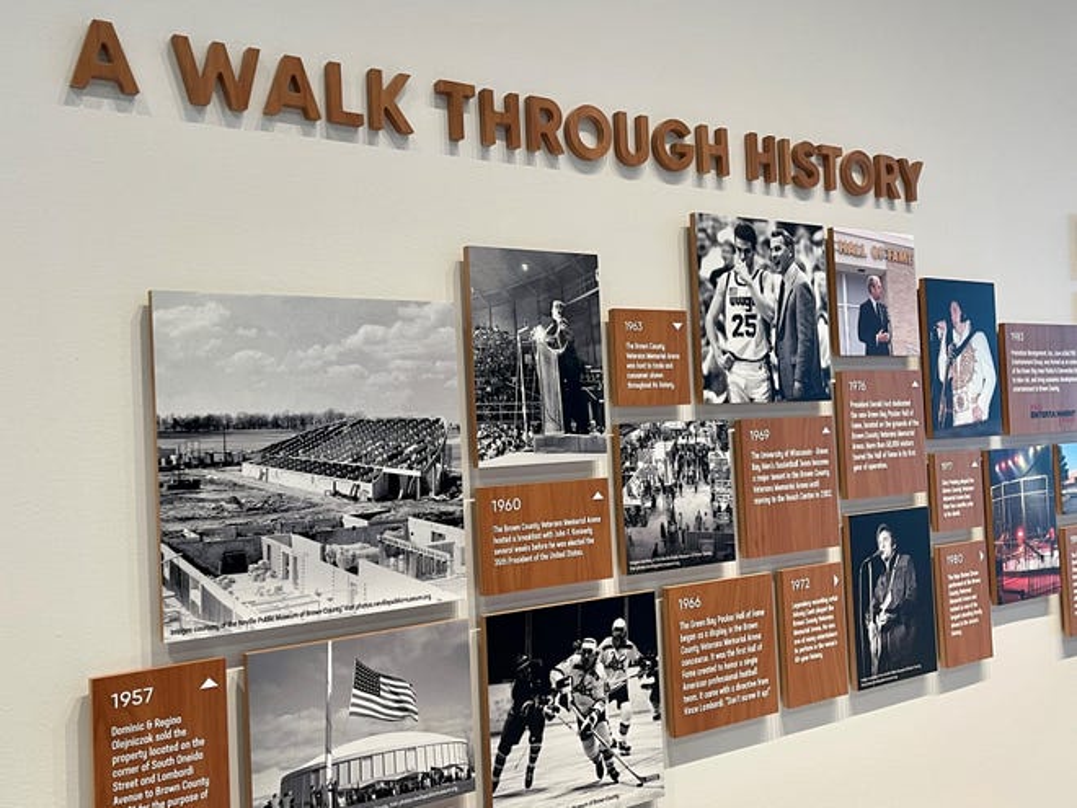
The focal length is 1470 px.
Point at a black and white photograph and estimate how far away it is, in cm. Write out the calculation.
Location: (304, 459)
Endpoints: (297, 622), (307, 299)
Apparent size = √((307 - 297)² + (622 - 299)²) = 323 px
True size ≈ 55.9 cm
Distance from the camera = focal length × true size / apparent size = 1470 × 55.9 / 323 = 254.4 cm
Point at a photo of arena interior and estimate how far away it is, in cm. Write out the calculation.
Location: (536, 355)
Endpoints: (527, 250), (540, 454)
Apparent size = √((540 - 527)² + (454 - 250)²) = 204 px
True size ≈ 38.8 cm
Distance from the camera = focal length × true size / apparent size = 1470 × 38.8 / 204 = 279.6 cm
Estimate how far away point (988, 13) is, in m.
3.635
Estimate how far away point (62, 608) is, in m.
2.391
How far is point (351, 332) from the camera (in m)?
2.601
